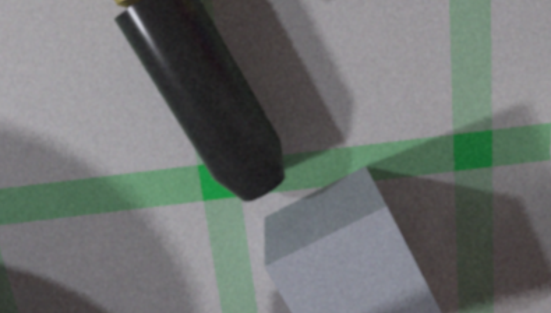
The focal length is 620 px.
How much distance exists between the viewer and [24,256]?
135mm

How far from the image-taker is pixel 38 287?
0.137m

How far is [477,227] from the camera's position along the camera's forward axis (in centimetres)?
13.5

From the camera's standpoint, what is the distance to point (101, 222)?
0.436ft

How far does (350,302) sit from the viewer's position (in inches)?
4.41

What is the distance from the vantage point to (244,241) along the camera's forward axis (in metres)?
0.135

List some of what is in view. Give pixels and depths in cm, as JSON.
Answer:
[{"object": "plug", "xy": [187, 59], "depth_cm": 10.8}, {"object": "block", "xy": [345, 268], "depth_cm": 11.0}]
